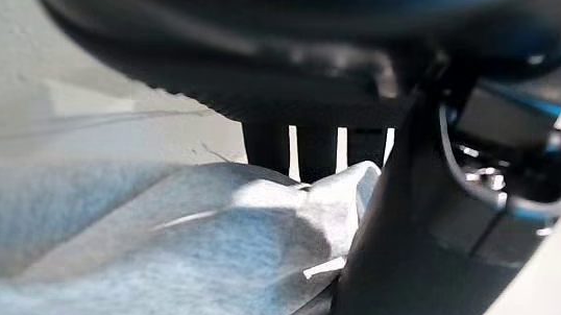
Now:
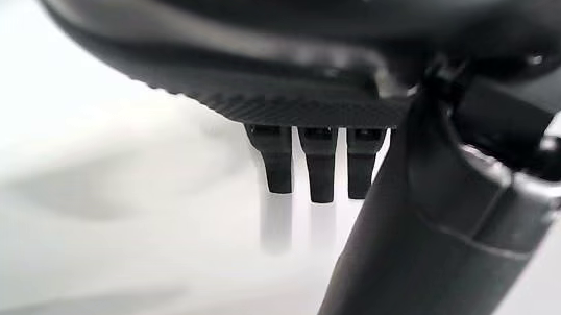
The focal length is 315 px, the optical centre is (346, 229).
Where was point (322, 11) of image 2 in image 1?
on the gripper
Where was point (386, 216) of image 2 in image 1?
on the gripper
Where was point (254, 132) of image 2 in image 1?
on the gripper
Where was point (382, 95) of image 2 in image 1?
on the gripper
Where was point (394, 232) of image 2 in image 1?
on the gripper
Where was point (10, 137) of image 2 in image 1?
out of view
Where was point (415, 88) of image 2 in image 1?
on the gripper
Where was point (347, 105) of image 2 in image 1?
on the gripper
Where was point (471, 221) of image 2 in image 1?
on the gripper
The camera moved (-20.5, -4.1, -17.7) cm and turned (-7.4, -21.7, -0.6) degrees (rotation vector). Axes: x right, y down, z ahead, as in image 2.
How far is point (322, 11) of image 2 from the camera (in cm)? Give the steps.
In image 1: it moves with the camera, so can't triangulate
Estimated depth ≈ 4.3 cm
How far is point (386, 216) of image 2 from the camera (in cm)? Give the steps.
In image 1: it moves with the camera, so can't triangulate
Estimated depth ≈ 6.1 cm
